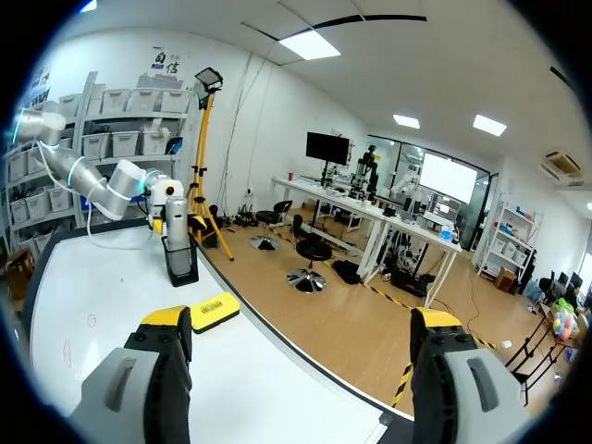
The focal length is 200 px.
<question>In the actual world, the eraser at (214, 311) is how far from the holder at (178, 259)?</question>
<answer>~0.14 meters</answer>
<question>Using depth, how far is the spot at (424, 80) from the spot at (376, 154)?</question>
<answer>~3.60 meters</answer>
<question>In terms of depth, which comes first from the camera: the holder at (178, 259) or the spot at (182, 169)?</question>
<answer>the holder at (178, 259)</answer>
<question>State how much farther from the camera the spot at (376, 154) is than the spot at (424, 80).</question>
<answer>~3.55 meters</answer>
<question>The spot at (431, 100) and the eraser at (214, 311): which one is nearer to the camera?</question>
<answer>the eraser at (214, 311)</answer>
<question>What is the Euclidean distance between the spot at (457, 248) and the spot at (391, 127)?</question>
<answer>~4.48 meters</answer>
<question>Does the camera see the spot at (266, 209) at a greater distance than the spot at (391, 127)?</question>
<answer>no</answer>
